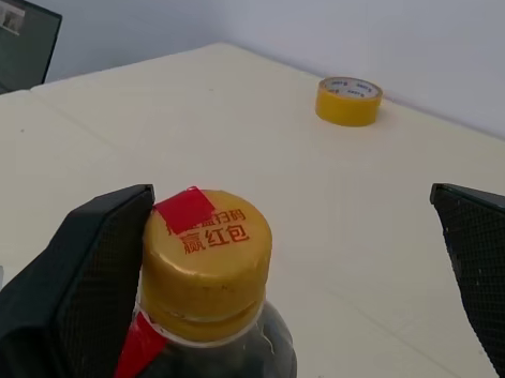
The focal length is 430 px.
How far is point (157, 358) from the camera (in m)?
0.092
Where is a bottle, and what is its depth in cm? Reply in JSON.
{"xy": [216, 352], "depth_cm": 9.3}
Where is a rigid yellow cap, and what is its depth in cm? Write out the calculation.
Position in the image: (204, 274)
Edge pixels: (201, 340), (211, 190)
Span in the image = sqrt((211 - 201)^2 + (340 - 190)^2) = 150 px
True span ≈ 3.2 cm
Depth = focal length * true span / span in the image = 430 * 3.2 / 150 = 9.2 cm
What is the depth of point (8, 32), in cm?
90.1
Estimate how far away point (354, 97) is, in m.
0.593
